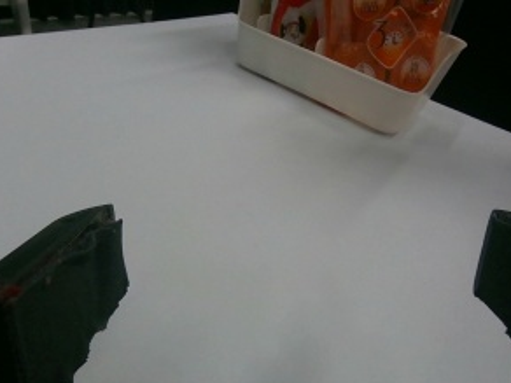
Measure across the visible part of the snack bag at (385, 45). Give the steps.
Physical span ≈ 10.6 cm
Edges: (326, 45), (436, 45)
Span in the image = 436 - 326 = 110 px
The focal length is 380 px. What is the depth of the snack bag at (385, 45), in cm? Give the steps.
Distance = focal length * physical span / span in the image = 380 * 10.6 / 110 = 36.6 cm
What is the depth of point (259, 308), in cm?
19.5
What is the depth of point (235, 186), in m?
0.27
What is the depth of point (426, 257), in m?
0.26
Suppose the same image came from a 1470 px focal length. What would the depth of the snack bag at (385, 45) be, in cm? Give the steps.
Distance = focal length * physical span / span in the image = 1470 * 10.6 / 110 = 141.7 cm
